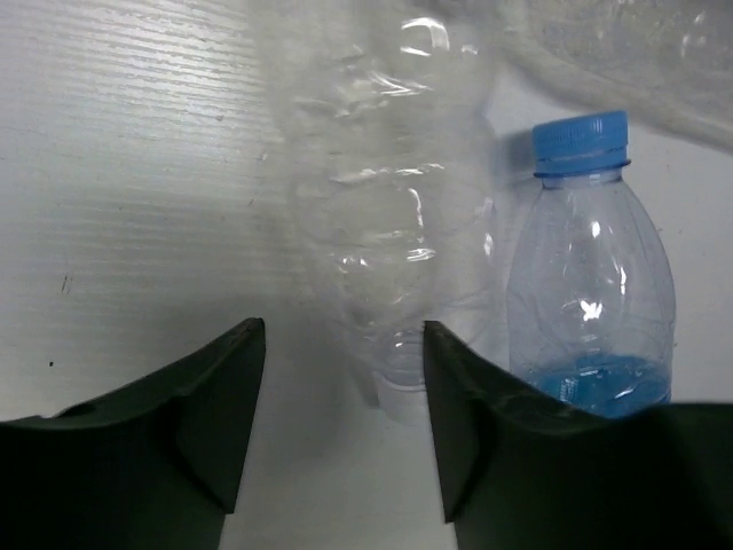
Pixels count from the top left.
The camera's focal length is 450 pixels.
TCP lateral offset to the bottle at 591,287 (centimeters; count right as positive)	9.8
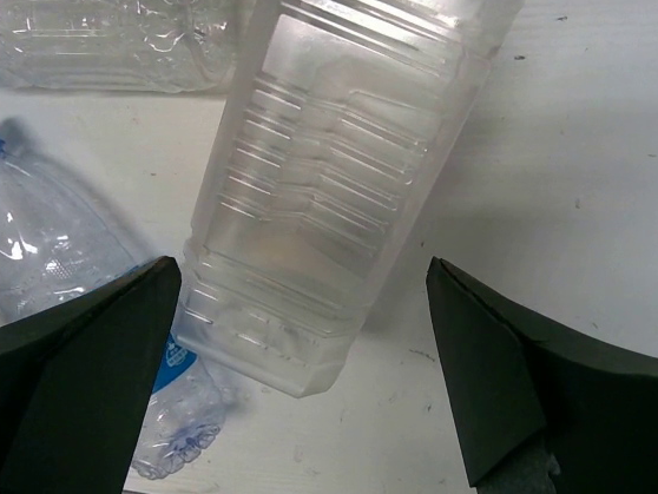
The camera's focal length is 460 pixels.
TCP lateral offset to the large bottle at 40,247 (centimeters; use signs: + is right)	-14.3
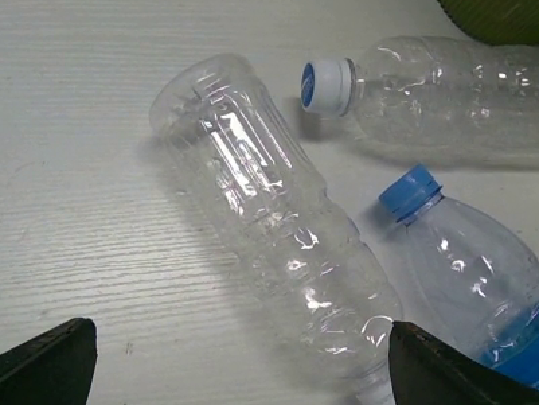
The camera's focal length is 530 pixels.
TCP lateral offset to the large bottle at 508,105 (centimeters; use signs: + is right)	16.3
